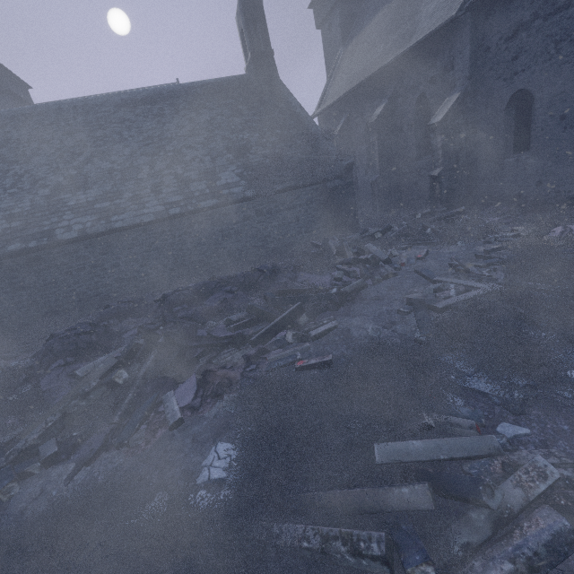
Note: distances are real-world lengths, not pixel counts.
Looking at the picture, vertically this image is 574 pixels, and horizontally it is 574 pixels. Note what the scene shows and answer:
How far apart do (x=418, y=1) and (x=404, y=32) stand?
129 centimetres

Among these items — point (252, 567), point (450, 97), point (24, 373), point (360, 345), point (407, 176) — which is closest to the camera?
point (252, 567)

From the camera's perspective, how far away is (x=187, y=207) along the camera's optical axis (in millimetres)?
11156

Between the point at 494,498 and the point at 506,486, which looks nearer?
the point at 494,498

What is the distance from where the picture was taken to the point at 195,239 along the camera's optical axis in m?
11.6

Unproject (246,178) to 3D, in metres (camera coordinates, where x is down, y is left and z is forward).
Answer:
(-4.55, 1.72, 12.09)

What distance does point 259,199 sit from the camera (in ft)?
37.0

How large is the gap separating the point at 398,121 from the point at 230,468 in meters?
16.4

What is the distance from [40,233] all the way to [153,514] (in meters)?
11.3

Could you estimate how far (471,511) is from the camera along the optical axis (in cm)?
228

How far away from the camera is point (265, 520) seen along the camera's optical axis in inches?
102

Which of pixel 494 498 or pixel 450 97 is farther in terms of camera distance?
pixel 450 97

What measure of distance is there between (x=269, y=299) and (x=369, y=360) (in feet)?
9.15

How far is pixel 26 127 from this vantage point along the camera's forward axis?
13320 mm

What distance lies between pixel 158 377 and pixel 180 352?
596 mm

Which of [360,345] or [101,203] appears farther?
[101,203]

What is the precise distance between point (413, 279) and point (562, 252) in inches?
117

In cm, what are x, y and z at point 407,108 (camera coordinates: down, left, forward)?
(-846, -573, 1363)

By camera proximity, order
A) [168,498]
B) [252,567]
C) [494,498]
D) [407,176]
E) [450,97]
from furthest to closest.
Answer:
[407,176] → [450,97] → [168,498] → [252,567] → [494,498]

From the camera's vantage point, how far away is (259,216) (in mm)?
12117

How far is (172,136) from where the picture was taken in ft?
43.3

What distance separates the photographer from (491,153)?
10914 millimetres

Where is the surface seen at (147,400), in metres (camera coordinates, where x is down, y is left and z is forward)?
(1.93, 2.37, 4.88)
